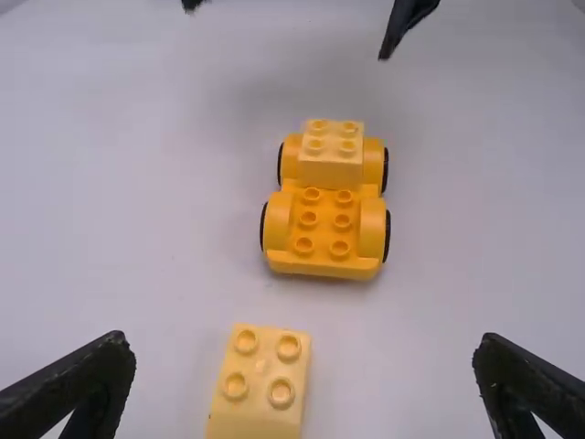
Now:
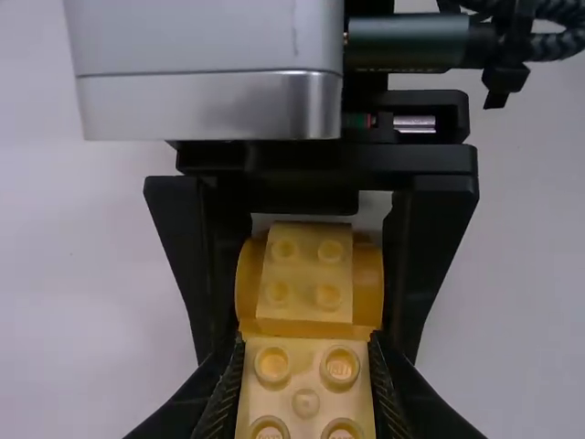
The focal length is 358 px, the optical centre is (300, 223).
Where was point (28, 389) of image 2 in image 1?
[140, 233]
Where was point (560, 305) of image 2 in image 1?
[532, 203]
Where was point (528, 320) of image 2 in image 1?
[507, 210]
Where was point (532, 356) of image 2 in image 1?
[507, 230]
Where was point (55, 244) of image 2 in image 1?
[151, 153]
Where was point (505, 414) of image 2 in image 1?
[484, 261]
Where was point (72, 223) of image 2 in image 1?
[163, 141]
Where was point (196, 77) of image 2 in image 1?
out of view
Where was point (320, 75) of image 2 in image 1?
out of view
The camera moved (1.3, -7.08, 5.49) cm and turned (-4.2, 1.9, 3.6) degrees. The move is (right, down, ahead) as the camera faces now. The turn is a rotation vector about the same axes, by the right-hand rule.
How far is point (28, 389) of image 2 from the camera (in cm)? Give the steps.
Match in image 1: (140, 233)
Lens distortion: small
Corrected for the turn = (140, 233) rotated by (4.2, -1.9, -3.6) degrees = (126, 217)
Parallax in y = 217 − 389 = -172 px
Pixels from centre = 217 − 223 = -6 px
Depth = (focal length × move down − pixels from centre × move ahead) / parallax = (358 × (-7.08) − (-6) × 5.49) / (-172) = (-2534.64 − (-32.94)) / (-172) = -2501.7 / (-172) = 14.5 cm
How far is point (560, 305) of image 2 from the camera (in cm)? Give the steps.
Match in image 1: (532, 203)
Lens distortion: small
Corrected for the turn = (532, 203) rotated by (4.2, -1.9, -3.6) degrees = (515, 163)
Parallax in y = 163 − 305 = -142 px
Pixels from centre = 163 − 223 = -60 px
Depth = (focal length × move down − pixels from centre × move ahead) / parallax = (358 × (-7.08) − (-60) × 5.49) / (-142) = (-2534.64 − (-329.4)) / (-142) = -2205.24 / (-142) = 15.5 cm
